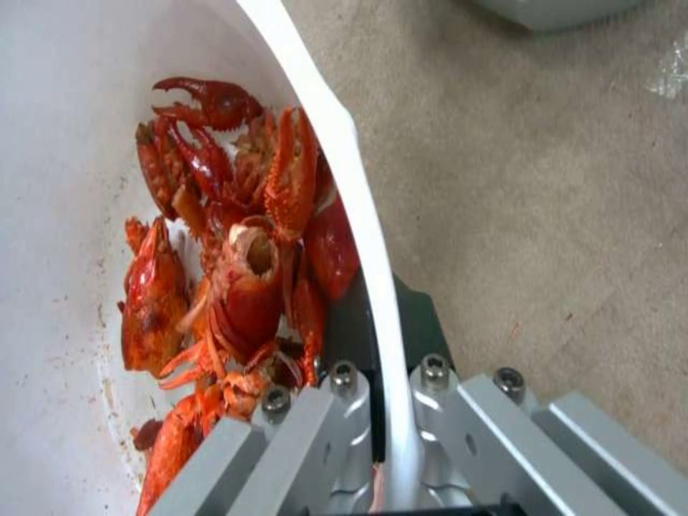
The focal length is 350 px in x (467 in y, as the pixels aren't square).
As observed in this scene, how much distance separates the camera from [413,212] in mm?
724

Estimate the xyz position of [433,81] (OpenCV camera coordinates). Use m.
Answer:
(0.179, -0.264, 0.696)

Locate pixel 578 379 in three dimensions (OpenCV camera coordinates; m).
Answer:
(0.402, 0.155, 0.596)

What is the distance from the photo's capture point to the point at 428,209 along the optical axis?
2.330 ft

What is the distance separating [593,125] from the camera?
1.895ft

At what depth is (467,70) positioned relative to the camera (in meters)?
0.67

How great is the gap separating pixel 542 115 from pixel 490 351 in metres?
0.33

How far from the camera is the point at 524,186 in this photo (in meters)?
0.63

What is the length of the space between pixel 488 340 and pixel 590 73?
38.1 cm

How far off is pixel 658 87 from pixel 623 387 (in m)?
0.36

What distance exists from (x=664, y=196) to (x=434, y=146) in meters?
0.37

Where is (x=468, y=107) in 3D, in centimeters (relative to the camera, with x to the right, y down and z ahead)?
(23.7, -21.6, 66.7)

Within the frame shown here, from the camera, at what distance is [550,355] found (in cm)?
61.5

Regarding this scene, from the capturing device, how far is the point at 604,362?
58.1cm

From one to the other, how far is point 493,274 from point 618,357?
0.704 ft

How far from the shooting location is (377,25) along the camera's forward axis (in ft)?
2.45

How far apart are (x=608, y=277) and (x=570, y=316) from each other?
74 mm

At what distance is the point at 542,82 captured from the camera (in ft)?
2.00
